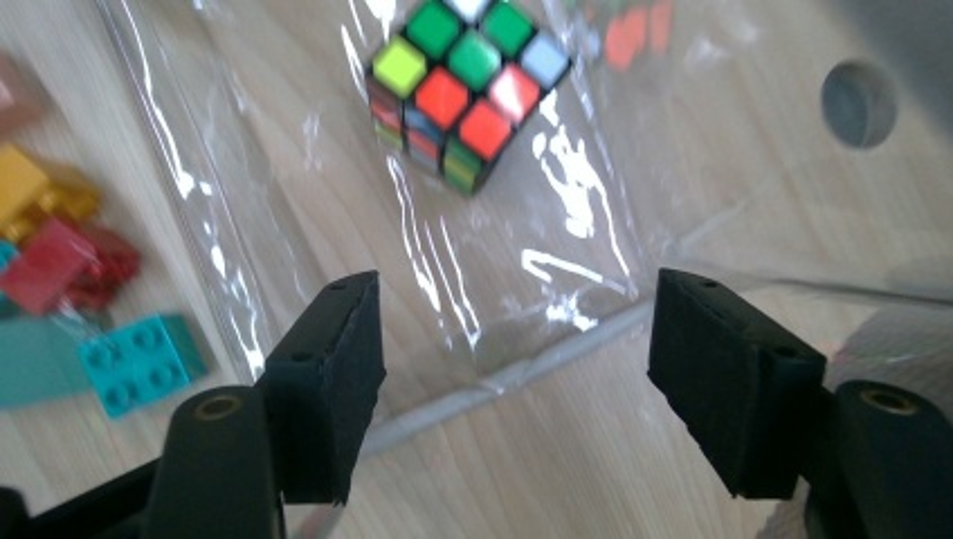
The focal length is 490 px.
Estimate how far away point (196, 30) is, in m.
0.214
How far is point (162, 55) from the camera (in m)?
0.211
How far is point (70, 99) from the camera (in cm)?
20.4
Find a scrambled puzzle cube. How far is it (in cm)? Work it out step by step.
Location: (464, 72)
Edge pixels: (398, 35), (519, 124)
Apparent span = sqrt((519 - 398)**2 + (124 - 35)**2) = 150 px
Actual span ~ 5.3 cm
Depth = focal length * actual span / apparent span = 490 * 5.3 / 150 = 17.3 cm
